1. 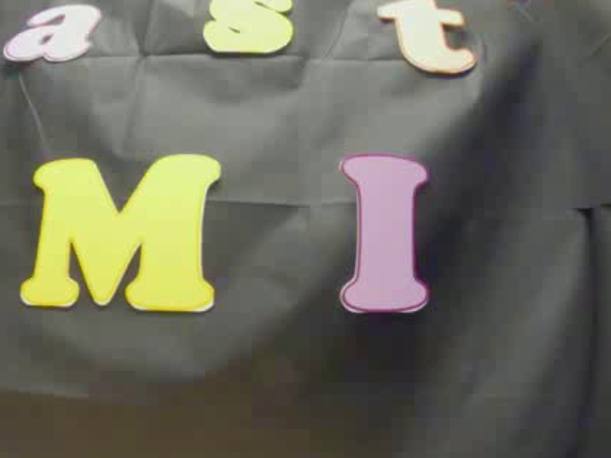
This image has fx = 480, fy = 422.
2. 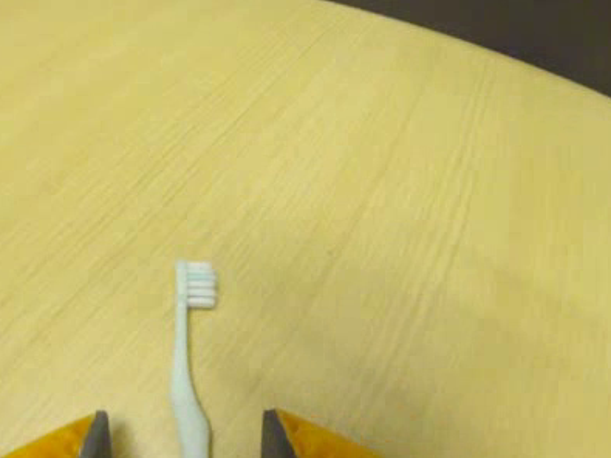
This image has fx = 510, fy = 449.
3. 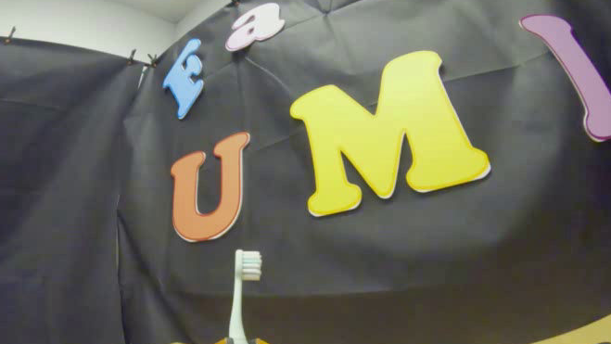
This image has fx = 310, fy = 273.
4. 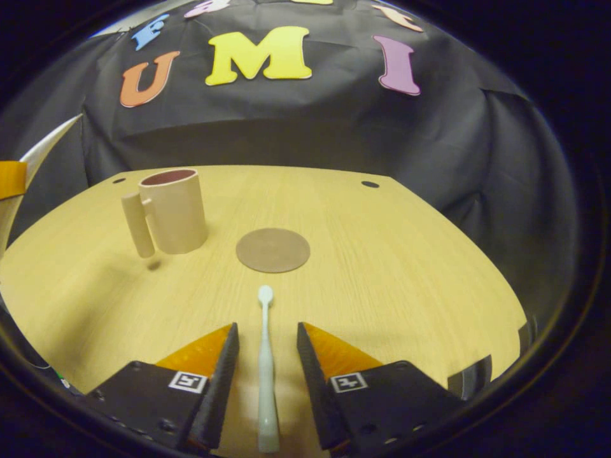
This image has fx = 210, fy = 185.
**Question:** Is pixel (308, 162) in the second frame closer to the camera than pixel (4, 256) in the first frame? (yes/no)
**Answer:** Yes

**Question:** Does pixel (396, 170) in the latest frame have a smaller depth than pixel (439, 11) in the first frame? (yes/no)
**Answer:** Yes

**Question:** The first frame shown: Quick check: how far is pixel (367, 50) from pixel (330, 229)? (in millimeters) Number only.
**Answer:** 506

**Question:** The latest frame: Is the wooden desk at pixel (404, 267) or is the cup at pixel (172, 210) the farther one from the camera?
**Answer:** wooden desk

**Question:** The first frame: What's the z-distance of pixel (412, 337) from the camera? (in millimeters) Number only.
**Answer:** 736

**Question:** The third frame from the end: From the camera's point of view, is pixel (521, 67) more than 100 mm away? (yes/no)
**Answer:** Yes

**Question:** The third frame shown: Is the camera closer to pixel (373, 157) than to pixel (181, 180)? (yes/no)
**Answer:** Yes

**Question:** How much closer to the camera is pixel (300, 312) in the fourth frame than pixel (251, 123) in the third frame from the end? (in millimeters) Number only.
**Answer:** 80

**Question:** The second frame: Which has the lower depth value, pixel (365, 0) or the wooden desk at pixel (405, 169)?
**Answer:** wooden desk at pixel (405, 169)

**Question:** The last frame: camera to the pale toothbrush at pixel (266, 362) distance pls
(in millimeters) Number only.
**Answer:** 115

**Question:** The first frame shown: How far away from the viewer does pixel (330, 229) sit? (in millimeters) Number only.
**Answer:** 779

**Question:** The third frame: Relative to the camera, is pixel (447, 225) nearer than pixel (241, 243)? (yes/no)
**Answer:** Yes

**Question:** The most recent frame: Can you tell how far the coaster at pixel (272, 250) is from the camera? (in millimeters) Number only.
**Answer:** 247

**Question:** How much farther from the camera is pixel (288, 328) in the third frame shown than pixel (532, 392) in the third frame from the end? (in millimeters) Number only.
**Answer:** 359

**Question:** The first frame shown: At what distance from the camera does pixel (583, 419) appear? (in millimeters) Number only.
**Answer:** 681

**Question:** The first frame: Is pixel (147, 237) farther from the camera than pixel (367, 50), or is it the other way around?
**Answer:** pixel (367, 50)

